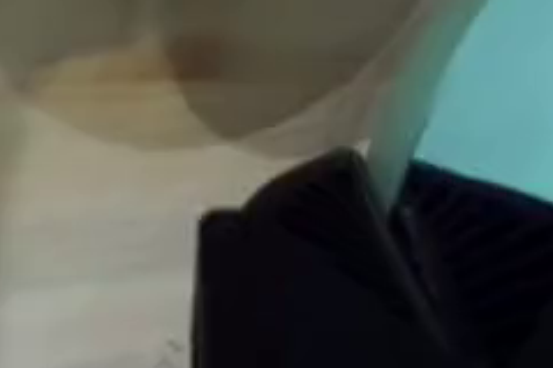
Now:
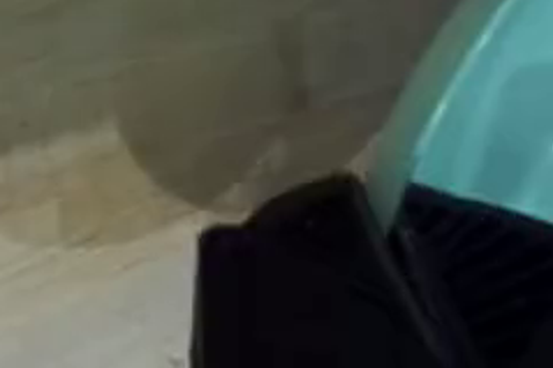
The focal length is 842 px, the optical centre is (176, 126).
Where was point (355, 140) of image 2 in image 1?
hidden
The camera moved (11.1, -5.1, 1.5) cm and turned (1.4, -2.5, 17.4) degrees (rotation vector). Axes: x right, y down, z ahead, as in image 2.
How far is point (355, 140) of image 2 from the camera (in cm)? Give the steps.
Same point in image 1: hidden, so can't triangulate
Estimated depth ~ 40.2 cm
